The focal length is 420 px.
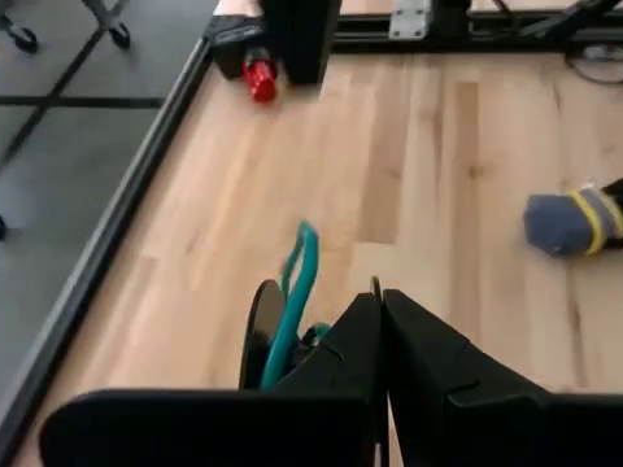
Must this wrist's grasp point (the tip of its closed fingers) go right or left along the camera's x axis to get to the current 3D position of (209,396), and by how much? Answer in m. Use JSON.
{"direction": "left", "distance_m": 0.026}

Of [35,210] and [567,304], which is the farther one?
[35,210]

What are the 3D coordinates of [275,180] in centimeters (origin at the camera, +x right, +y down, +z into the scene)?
(-4.3, -6.6, 53.0)

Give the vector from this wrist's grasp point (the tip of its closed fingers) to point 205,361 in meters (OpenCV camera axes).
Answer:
(-0.121, 0.106, 0.311)

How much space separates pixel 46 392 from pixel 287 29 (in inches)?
17.62

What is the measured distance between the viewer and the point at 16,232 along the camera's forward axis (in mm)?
1639

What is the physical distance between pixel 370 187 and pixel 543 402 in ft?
1.543

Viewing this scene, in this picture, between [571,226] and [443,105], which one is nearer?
[571,226]

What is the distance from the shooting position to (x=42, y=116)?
2.054m

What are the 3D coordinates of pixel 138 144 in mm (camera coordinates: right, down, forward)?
(-721, -372, 1808)

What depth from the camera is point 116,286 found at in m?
0.489

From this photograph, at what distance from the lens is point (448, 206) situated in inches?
18.18

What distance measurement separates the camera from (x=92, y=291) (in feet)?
1.576

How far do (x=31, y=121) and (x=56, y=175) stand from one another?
18.12 inches

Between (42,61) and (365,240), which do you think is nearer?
(365,240)

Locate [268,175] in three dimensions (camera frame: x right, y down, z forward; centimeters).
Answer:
(-5.4, -7.3, 53.7)

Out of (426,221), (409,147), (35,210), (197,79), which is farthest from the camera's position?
(35,210)

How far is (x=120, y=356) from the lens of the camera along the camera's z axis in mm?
440

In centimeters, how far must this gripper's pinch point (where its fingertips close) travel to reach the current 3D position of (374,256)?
34.2

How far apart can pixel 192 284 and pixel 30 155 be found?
5.997 ft

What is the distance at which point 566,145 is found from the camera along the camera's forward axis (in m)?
0.476

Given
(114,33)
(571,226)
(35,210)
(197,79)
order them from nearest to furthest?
(571,226)
(197,79)
(35,210)
(114,33)

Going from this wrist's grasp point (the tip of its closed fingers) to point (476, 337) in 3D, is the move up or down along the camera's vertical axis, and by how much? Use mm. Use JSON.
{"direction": "down", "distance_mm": 77}

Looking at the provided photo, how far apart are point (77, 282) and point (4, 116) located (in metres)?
2.119

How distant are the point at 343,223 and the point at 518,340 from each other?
0.707 ft

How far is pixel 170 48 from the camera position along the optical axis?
2200mm

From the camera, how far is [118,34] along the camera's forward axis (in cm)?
224.4
